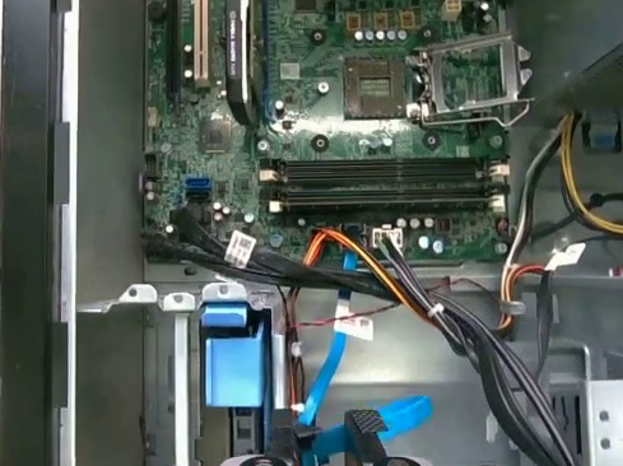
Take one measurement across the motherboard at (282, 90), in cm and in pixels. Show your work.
True size ≈ 24.3 cm
Edge pixels: (147, 87), (516, 96)
Size in the image = sqrt((516 - 147)^2 + (96 - 87)^2) = 369 px
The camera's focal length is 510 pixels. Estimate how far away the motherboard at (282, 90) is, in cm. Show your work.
Depth = focal length * true size / size in the image = 510 * 24.3 / 369 = 33.6 cm
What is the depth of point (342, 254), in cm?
31.0
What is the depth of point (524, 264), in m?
0.311
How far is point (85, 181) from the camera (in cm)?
21.1
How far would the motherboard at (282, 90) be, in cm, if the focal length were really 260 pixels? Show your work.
Depth = focal length * true size / size in the image = 260 * 24.3 / 369 = 17.1 cm
